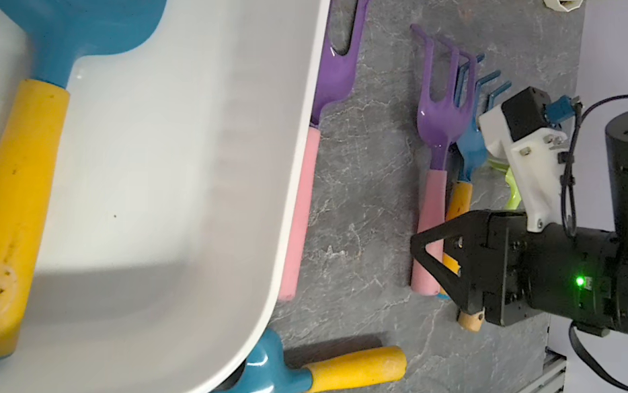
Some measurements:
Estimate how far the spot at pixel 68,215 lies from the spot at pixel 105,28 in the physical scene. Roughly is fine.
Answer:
8 centimetres
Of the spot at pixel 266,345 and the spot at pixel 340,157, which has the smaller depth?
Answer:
The spot at pixel 266,345
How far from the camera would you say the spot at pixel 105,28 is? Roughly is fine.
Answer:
20 centimetres
